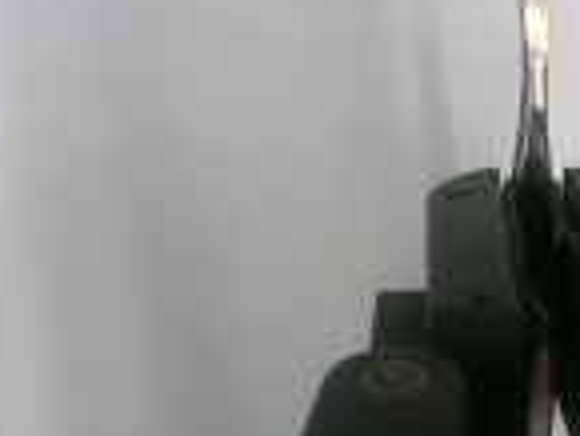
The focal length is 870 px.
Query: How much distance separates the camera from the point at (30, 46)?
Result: 16.5 cm.
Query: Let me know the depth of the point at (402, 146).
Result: About 14.9 cm from the camera.
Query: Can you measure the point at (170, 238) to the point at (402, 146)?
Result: My estimate is 4.4 cm.
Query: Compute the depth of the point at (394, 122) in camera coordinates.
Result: The camera is 14.9 cm from the point at (394, 122).
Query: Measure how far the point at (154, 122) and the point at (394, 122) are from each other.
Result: Straight line: 4.2 cm.
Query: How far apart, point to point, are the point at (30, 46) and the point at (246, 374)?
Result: About 6.9 cm, straight-line.
